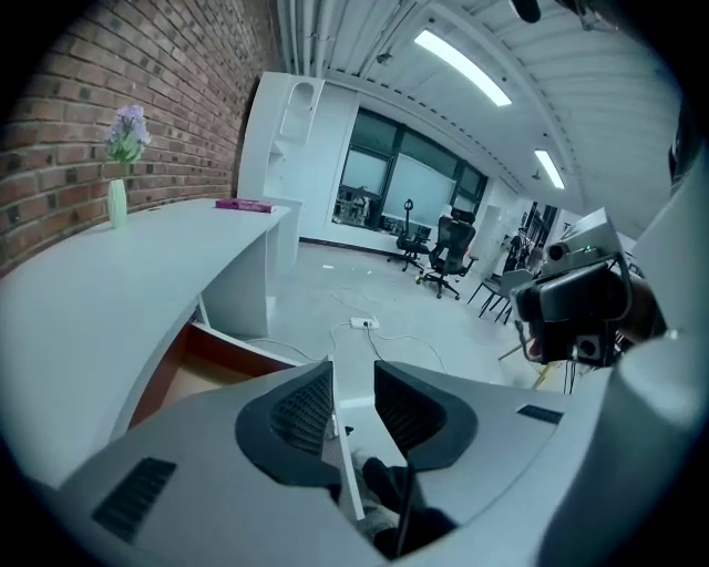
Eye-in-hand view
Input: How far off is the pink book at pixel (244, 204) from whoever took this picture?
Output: about 62.2 centimeters
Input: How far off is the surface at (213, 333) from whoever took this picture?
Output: about 27.7 centimeters
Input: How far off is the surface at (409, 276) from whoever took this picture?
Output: about 279.8 centimeters
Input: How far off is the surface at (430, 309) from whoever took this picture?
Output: about 194.0 centimeters
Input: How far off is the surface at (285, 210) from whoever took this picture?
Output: about 84.0 centimeters
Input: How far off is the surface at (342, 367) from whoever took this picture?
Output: about 99.4 centimeters
